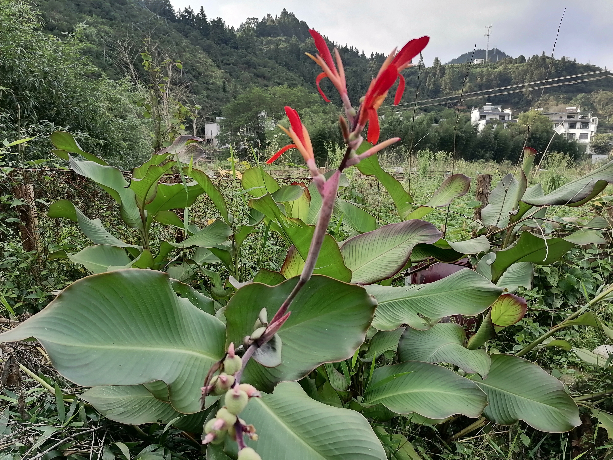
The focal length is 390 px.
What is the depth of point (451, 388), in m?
1.70
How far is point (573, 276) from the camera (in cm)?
316.0
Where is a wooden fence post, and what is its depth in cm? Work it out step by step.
Location: (27, 216)
Edges: (23, 183), (32, 250)
Size in the image = √((32 - 23)² + (250 - 183)²) = 68 px
Actual size ≈ 50.0 cm
Depth = focal length · actual size / size in the image = 390 · 50.0 / 68 = 286.8 cm
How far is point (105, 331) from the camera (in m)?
1.24
